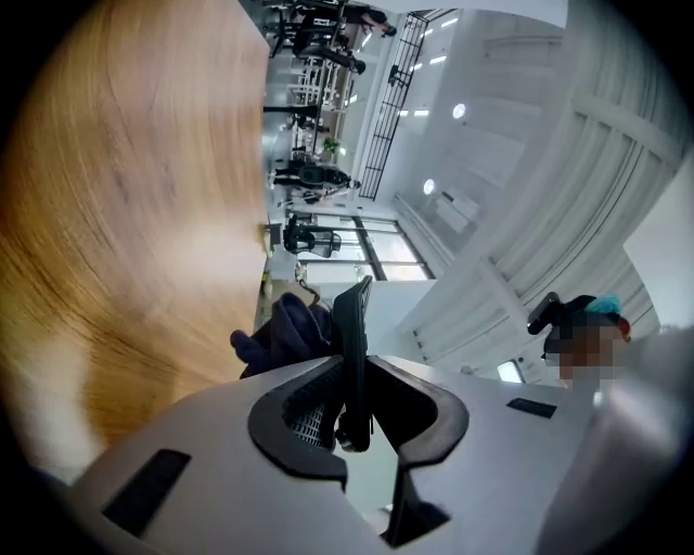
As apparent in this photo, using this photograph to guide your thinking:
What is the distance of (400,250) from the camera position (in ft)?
17.76

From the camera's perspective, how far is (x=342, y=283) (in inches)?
139.83

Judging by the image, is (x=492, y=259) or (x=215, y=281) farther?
(x=492, y=259)

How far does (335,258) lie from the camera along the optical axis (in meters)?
4.50

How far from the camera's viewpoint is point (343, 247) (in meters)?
4.85

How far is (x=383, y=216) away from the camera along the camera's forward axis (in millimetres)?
6382

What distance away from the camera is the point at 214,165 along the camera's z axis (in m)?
0.27

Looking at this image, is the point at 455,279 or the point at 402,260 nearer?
the point at 455,279

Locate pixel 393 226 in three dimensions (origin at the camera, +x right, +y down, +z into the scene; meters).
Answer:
(1.714, -2.027, 6.494)

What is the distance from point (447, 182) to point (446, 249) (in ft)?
8.01

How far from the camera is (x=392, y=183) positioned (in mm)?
6410

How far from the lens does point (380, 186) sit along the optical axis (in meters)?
6.47

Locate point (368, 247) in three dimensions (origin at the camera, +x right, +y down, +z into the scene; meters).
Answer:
(0.517, -0.849, 4.988)

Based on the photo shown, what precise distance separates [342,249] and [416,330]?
9.817 ft

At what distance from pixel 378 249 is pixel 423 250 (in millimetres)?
1609

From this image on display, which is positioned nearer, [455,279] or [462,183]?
[455,279]

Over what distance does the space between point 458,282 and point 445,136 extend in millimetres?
5831
